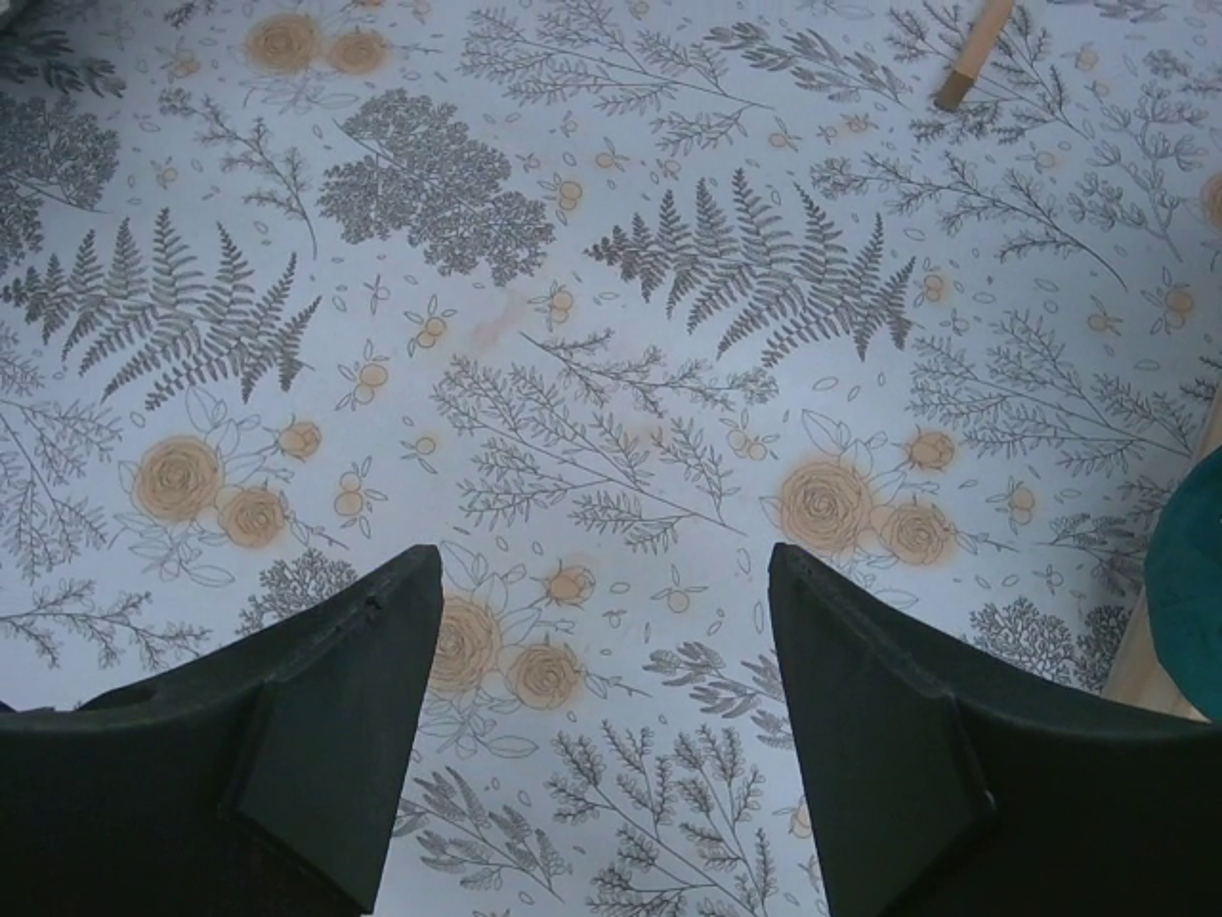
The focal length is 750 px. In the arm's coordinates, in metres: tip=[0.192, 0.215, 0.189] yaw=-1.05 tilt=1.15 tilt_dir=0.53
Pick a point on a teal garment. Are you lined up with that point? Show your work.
Teal garment: pixel (1186, 545)
Spot straight below the gripper: (620, 626)
Offset right in the image: about 0.207 m
Offset up in the image: about 0.025 m
Image right, in the arm's axes = (cos(yaw), sin(yaw)) = (cos(-1.05), sin(-1.05)) = (0.498, -0.867)
Image up, in the arm's axes = (-sin(yaw), cos(yaw)) = (0.867, 0.498)
Move = offset right * image right + offset up * image up = 0.207 * (0.498, -0.867) + 0.025 * (0.867, 0.498) = (0.125, -0.167) m
Target = tip + move = (0.192, 0.215) + (0.125, -0.167) = (0.317, 0.048) m
Length of the move = sqrt(0.125^2 + (-0.167)^2) = 0.209 m
Lined up (within 0.02 m)? 0.209 >= 0.02, so no
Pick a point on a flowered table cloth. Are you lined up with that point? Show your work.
Flowered table cloth: pixel (600, 297)
Spot straight below the gripper: (620, 626)
Offset right in the image: about -0.009 m
Offset up in the image: about 0.153 m
Image right, in the arm's axes = (cos(yaw), sin(yaw)) = (cos(-1.05), sin(-1.05)) = (0.498, -0.867)
Image up, in the arm's axes = (-sin(yaw), cos(yaw)) = (0.867, 0.498)
Move = offset right * image right + offset up * image up = -0.009 * (0.498, -0.867) + 0.153 * (0.867, 0.498) = (0.128, 0.084) m
Target = tip + move = (0.192, 0.215) + (0.128, 0.084) = (0.320, 0.299) m
Length of the move = sqrt(0.128^2 + 0.084^2) = 0.153 m
Lined up (within 0.02 m)? 0.153 >= 0.02, so no
